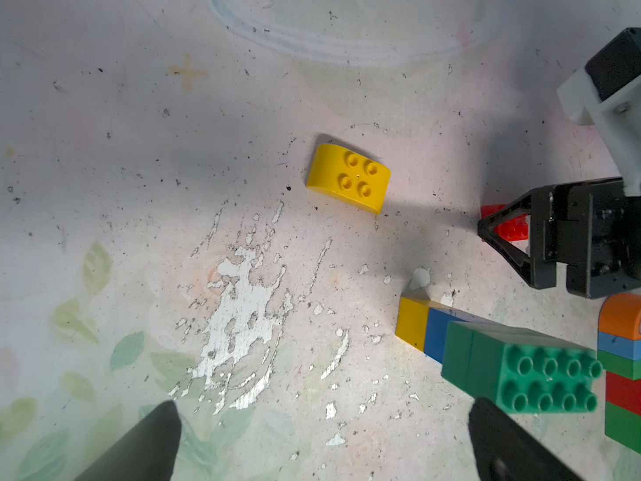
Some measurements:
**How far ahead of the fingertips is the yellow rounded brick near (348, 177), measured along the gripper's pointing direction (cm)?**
That'd be 14.3cm.

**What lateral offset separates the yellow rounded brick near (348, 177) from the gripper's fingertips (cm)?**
For the yellow rounded brick near (348, 177): 1.7cm right.

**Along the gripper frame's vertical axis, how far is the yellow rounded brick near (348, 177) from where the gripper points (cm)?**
Estimate: 2.8cm up.

